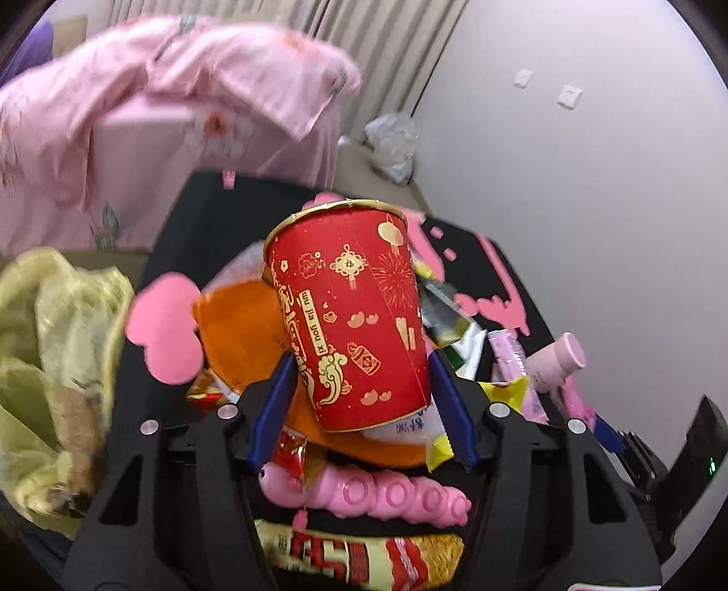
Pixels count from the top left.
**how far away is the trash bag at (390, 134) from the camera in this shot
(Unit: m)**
1.534 metres

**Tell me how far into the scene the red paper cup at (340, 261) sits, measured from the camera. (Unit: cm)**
10.1 centimetres

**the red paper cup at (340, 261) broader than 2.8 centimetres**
yes

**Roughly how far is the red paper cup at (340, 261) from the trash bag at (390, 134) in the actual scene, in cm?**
173.4 centimetres

